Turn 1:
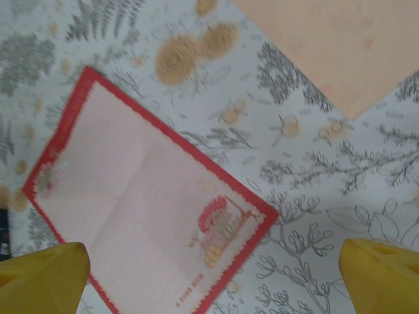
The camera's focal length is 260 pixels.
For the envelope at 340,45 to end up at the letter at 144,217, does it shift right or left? left
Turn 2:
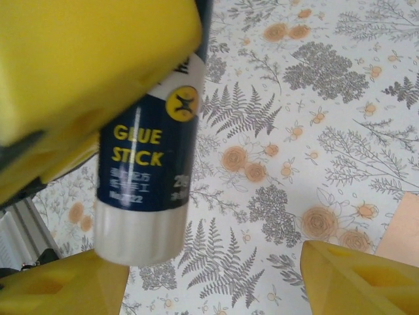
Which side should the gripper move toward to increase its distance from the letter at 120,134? right
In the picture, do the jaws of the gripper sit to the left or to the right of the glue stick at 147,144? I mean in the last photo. right
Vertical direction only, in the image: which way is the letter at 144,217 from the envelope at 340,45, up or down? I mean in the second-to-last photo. down
